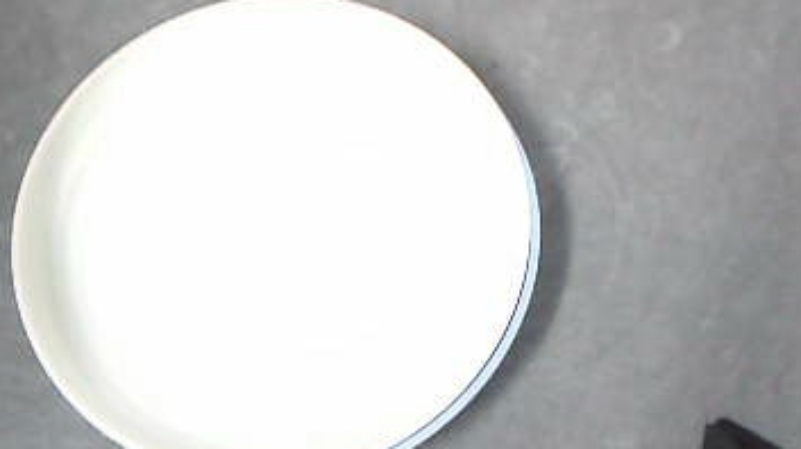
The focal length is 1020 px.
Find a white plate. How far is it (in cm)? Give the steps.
Pixel: (277, 207)
Endpoints: (94, 422), (457, 60)
Size in the image = √((457 - 94)² + (422 - 60)²) = 513 px
Physical size ≈ 19.9 cm
Distance = focal length × physical size / size in the image = 1020 × 19.9 / 513 = 39.6 cm
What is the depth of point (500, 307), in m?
0.38
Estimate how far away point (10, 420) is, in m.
0.41
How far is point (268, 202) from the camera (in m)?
0.43
